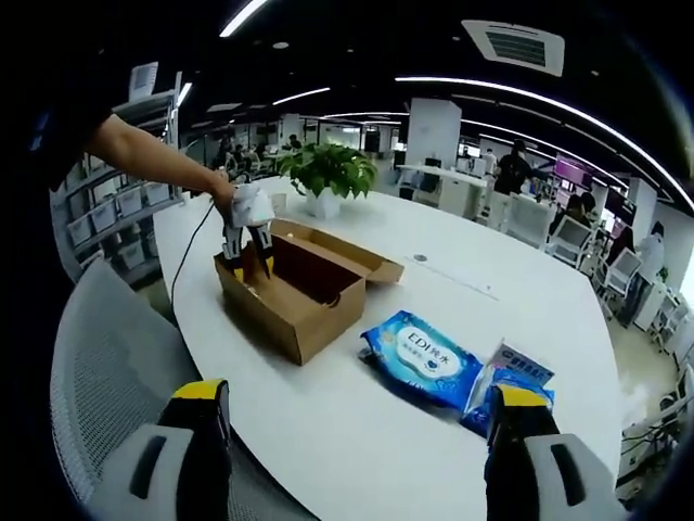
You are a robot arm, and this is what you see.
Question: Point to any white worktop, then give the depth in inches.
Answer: (x=359, y=414), 11 inches

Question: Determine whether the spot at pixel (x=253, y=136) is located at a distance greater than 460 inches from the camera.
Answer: No

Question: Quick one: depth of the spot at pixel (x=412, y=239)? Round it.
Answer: Maybe 30 inches.

